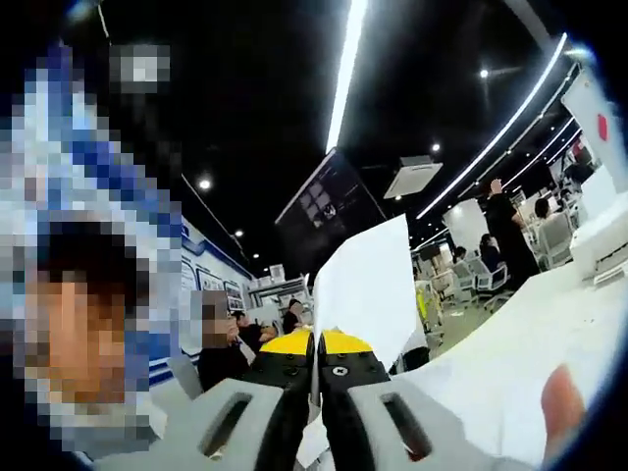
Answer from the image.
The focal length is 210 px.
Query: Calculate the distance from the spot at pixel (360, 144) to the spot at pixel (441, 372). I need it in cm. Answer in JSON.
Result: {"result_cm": 278.4}
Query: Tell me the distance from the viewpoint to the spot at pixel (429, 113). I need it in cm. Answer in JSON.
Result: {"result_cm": 212.1}
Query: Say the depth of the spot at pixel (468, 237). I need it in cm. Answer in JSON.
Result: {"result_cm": 452.7}
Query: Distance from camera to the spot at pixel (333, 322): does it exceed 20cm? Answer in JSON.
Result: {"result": false}
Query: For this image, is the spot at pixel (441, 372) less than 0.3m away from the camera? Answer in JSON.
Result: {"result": false}
